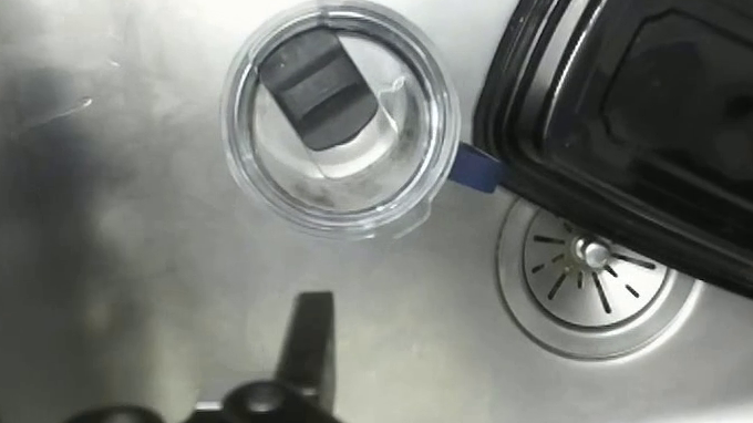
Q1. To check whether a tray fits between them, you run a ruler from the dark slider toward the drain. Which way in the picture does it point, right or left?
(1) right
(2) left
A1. (1)

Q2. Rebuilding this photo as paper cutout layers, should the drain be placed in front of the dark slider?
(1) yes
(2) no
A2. (2)

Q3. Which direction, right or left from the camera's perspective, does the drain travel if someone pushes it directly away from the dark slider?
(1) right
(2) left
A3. (1)

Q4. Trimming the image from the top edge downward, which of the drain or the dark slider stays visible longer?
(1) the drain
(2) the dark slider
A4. (1)

